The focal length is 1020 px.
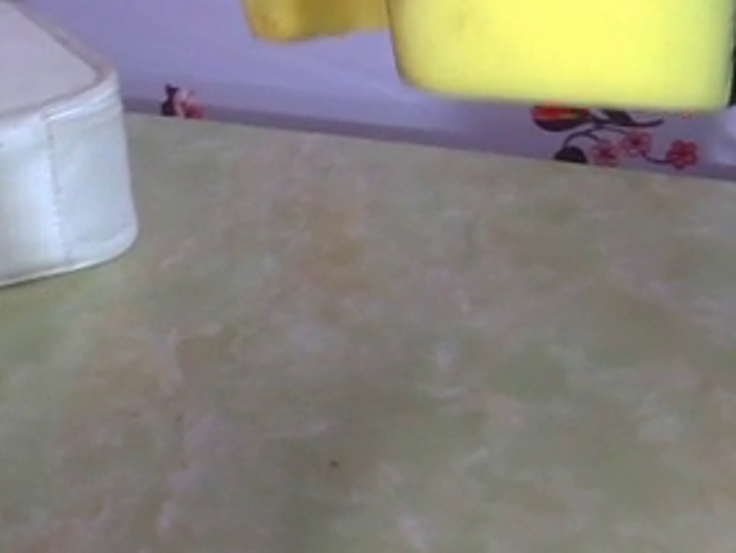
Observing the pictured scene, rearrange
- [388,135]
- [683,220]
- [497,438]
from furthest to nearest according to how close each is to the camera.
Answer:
[388,135] > [683,220] > [497,438]

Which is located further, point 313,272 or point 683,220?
point 683,220

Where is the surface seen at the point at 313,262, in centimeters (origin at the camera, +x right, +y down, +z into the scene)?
(-2.9, -0.7, 54.4)

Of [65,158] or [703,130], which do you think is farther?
[703,130]

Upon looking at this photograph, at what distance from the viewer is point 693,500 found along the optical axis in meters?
0.376

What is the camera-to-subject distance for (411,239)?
57.0cm

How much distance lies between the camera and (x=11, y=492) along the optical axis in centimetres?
37.7

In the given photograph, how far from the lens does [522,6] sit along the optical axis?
0.364 feet

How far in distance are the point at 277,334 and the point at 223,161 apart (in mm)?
224

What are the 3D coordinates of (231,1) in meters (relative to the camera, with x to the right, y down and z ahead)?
(-0.101, -0.202, 0.754)

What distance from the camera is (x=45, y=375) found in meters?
0.446

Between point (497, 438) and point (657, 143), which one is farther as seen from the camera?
point (657, 143)

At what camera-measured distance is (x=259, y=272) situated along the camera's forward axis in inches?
21.03

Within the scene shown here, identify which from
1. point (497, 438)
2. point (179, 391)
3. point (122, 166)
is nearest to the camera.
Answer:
point (497, 438)

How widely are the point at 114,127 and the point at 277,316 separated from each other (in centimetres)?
13.4

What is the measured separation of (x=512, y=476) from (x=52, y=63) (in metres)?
0.334

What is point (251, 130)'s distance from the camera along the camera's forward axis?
0.725m

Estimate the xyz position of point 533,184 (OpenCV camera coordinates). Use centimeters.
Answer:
(10.3, -5.7, 63.8)

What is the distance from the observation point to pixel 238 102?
790mm

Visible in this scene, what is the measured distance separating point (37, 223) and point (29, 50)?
117 mm

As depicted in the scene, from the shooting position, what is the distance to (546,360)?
1.514 feet

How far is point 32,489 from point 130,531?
0.047 meters

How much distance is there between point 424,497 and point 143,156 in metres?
0.383
